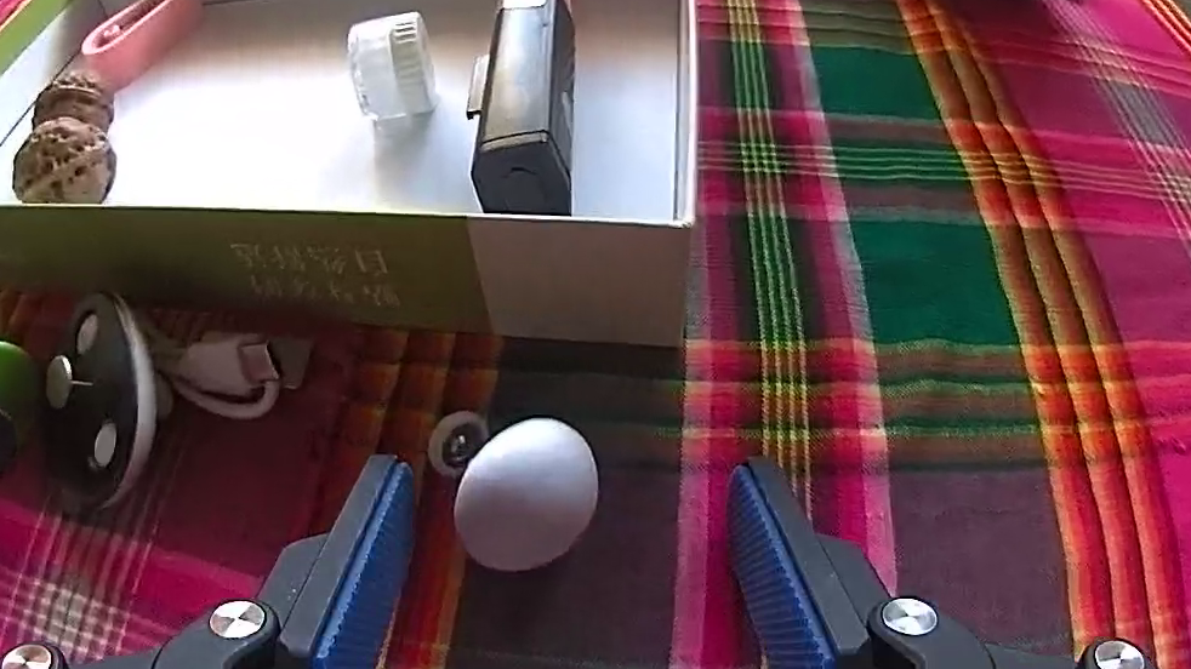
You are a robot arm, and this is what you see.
**With fake shallow focus locked on the nearest part of the scene, which of the white knob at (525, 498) or the pink clip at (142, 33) would look crisper?**
The white knob.

**If something were placed exactly halfway between the white knob and the pink clip, would it appear to the right of the white knob?**
No.

**In a Ken Burns effect going from the pink clip to the white knob, does the view drift left or right?**
Right.

**Would the horizontal pixel coordinate of the centre be smaller than that of the box at (237, 115)?**
No.

**After rotating the image 180 degrees, would the white knob be shown lower than the pink clip?**
No.

**To touch the pink clip, would the camera have to travel farther than the white knob is from it?**
Yes.

